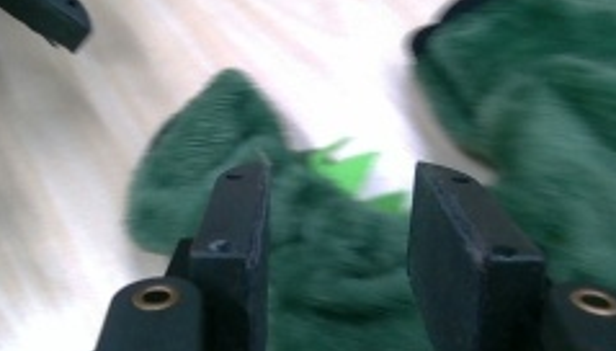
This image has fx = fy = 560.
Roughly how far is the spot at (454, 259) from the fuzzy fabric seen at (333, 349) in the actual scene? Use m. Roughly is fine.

Roughly 0.08 meters in a straight line.

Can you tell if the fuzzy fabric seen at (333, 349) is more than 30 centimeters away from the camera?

no

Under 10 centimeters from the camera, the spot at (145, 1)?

no

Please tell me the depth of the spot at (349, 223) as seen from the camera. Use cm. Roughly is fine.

It's roughly 17 centimeters from the lens.

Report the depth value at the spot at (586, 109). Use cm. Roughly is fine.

Approximately 15 centimeters.

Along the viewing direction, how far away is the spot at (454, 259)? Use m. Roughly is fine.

It's about 0.08 meters away.

